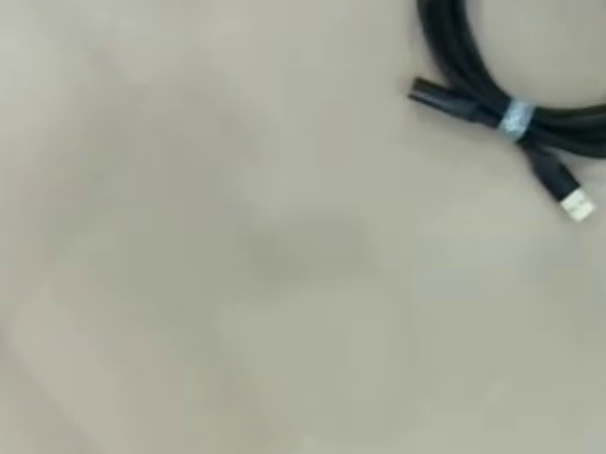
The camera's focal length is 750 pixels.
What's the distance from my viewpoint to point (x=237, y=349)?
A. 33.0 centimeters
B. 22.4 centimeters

A. 33.0 centimeters

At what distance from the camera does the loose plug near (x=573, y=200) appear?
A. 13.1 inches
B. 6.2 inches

A. 13.1 inches

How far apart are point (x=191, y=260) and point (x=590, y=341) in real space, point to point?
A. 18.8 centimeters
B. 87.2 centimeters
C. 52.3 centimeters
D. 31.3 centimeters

A. 18.8 centimeters

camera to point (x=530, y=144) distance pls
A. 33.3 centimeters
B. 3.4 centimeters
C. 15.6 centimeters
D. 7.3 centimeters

A. 33.3 centimeters

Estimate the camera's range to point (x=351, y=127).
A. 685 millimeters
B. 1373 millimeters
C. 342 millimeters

C. 342 millimeters

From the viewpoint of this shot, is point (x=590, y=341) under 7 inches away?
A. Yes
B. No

B. No

